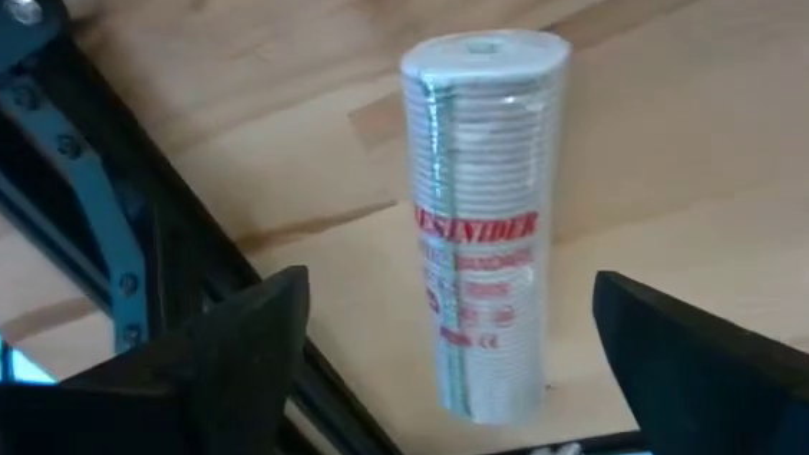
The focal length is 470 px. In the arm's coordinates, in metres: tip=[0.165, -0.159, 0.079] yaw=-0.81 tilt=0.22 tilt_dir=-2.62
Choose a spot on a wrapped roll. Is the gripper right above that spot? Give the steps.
Wrapped roll: pixel (484, 223)
Spot straight below the gripper: (456, 210)
Error right in the image: about 0.009 m
Error up in the image: about -0.004 m
Image right, in the arm's axes = (cos(yaw), sin(yaw)) = (cos(-0.81), sin(-0.81)) = (0.689, -0.724)
Image up, in the arm's axes = (-sin(yaw), cos(yaw)) = (0.724, 0.689)
Move = error right * image right + error up * image up = 0.009 * (0.689, -0.724) + (-0.004) * (0.724, 0.689) = (0.003, -0.009) m
New position = tip + move = (0.165, -0.159) + (0.003, -0.009) = (0.168, -0.168) m
Length of the move = sqrt(0.003^2 + (-0.009)^2) = 0.009 m
Lined up (within 0.02 m)? 0.009 < 0.02, so yes
